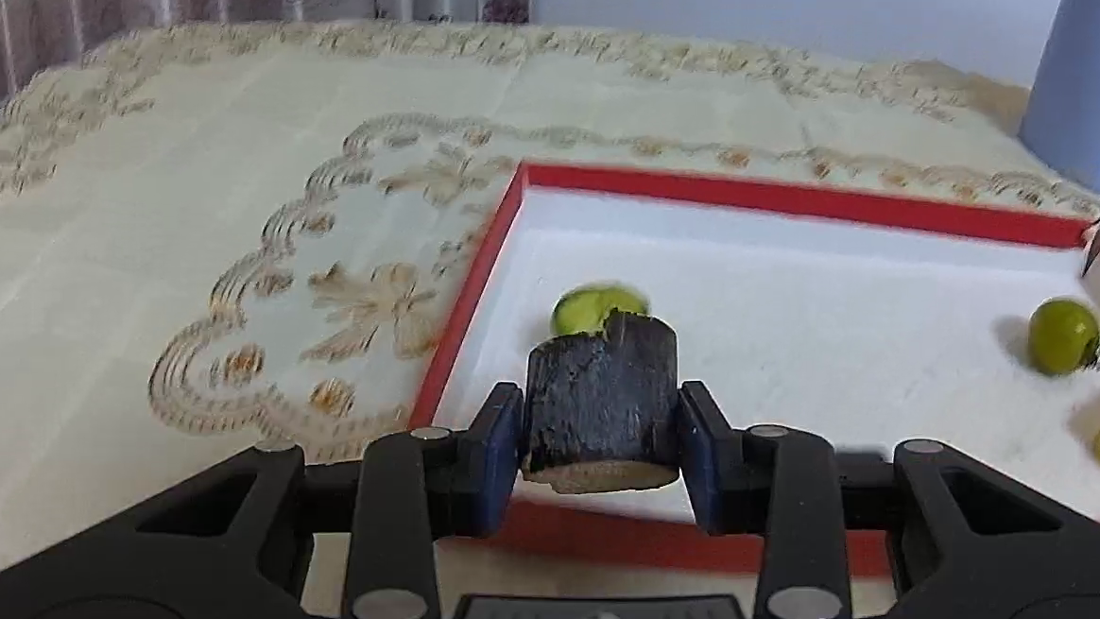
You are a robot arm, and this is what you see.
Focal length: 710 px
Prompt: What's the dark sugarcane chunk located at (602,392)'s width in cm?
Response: Probably around 2.9 cm.

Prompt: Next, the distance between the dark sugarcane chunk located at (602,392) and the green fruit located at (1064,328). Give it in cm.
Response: About 23.1 cm, straight-line.

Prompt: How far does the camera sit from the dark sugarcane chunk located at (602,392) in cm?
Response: The dark sugarcane chunk located at (602,392) sits about 13.1 cm away.

